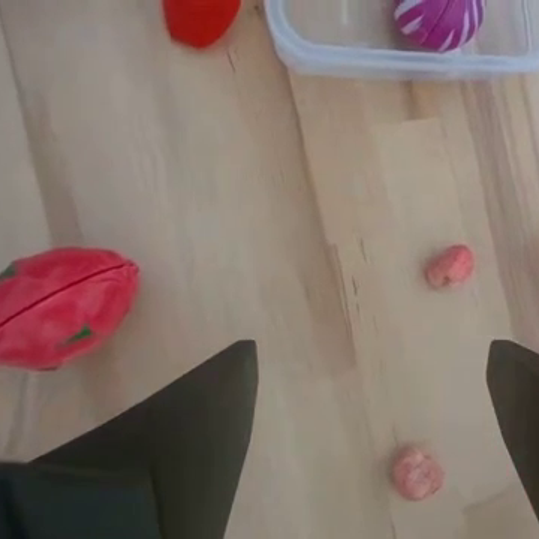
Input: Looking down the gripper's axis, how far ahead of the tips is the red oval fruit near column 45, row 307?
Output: 8.0 cm.
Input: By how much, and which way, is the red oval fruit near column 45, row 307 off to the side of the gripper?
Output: Left 12.6 cm.
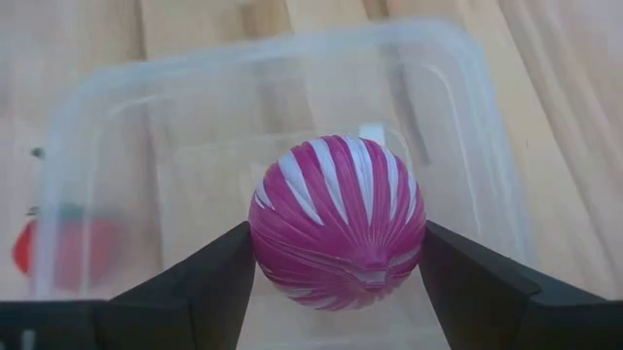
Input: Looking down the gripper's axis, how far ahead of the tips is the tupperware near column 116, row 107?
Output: 9.2 cm.
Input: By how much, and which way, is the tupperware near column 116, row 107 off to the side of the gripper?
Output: Left 12.4 cm.
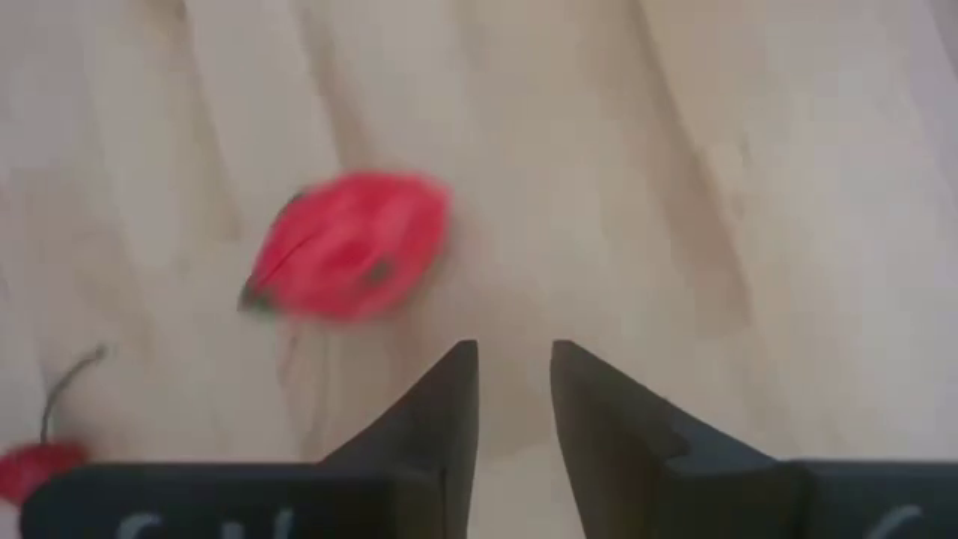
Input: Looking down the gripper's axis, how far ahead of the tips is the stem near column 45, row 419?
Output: 6.5 cm.
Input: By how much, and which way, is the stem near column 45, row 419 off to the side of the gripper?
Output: Left 18.5 cm.
